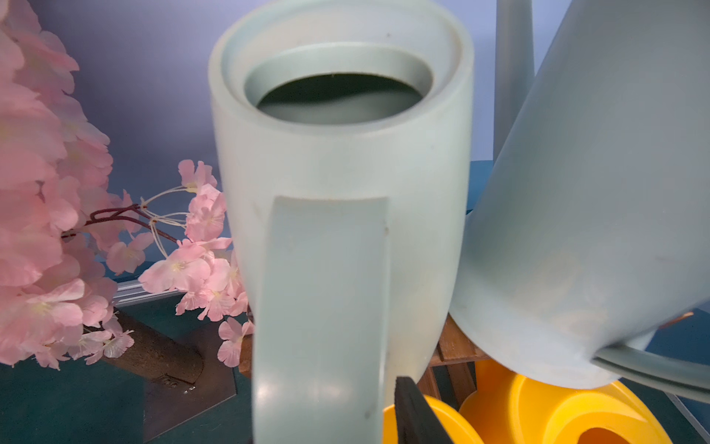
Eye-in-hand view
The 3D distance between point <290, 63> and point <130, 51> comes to 0.27 metres.
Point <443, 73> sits 0.07 metres from the camera.
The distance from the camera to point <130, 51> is 0.24 metres.
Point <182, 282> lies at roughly 0.18 metres from the camera.
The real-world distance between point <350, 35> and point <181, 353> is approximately 0.45 metres.
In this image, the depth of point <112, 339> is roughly 0.25 metres.
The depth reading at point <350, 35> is 0.09 metres.
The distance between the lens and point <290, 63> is 0.09 metres.
